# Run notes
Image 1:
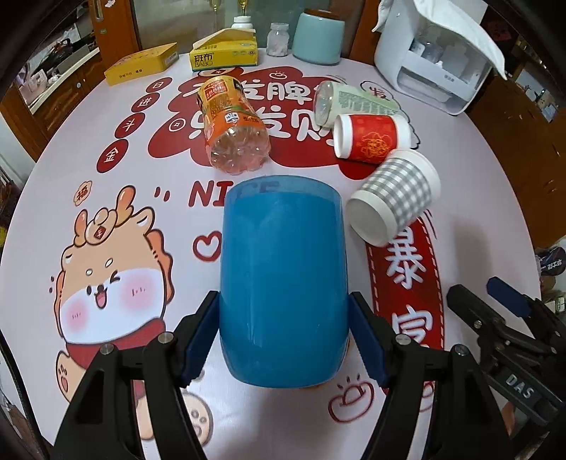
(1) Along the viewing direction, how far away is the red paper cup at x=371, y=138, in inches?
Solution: 8 inches.
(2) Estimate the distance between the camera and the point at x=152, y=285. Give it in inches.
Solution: 7 inches.
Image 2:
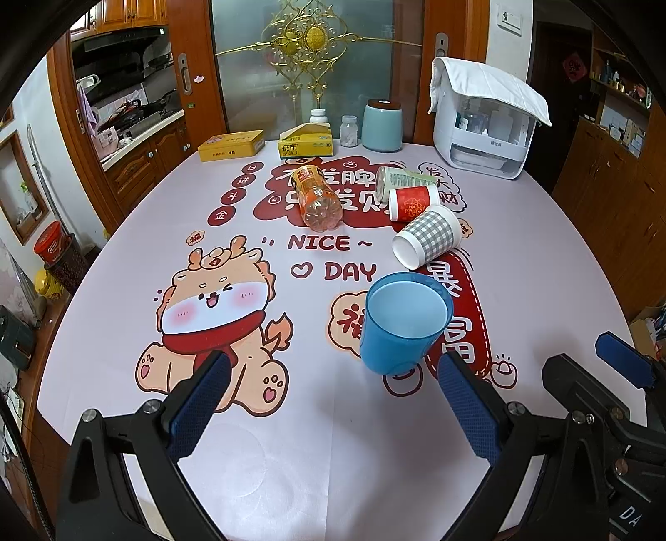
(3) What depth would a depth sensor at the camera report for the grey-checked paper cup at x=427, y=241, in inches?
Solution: 12 inches.
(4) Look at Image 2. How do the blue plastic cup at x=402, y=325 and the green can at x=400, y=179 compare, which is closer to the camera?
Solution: The blue plastic cup.
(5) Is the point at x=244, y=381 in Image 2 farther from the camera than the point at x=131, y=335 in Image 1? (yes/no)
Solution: Yes.
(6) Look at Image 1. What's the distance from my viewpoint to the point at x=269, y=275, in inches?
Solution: 4 inches.
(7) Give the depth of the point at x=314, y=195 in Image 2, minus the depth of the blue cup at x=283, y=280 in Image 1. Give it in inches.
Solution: 11 inches.
